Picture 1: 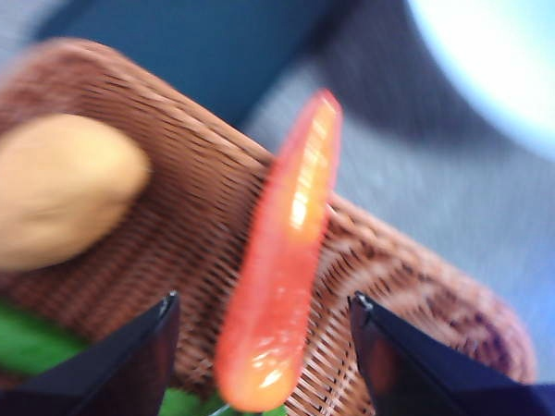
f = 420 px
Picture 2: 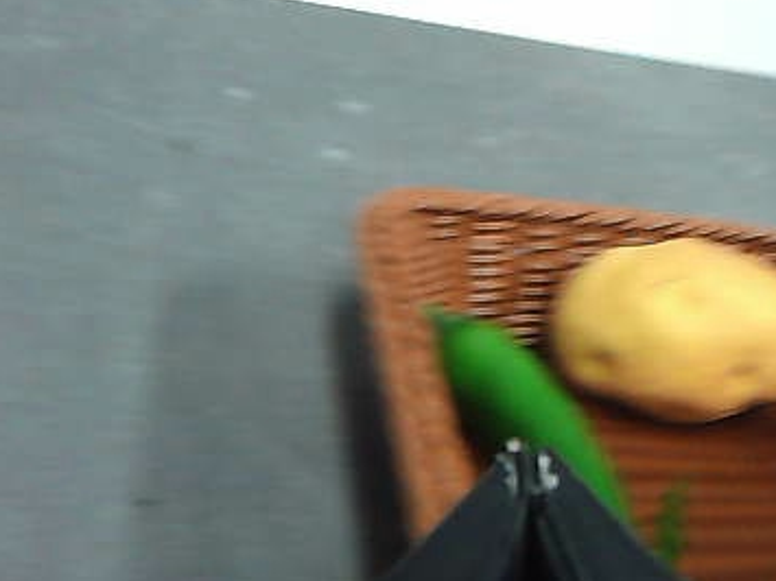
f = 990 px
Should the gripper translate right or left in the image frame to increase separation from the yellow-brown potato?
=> left
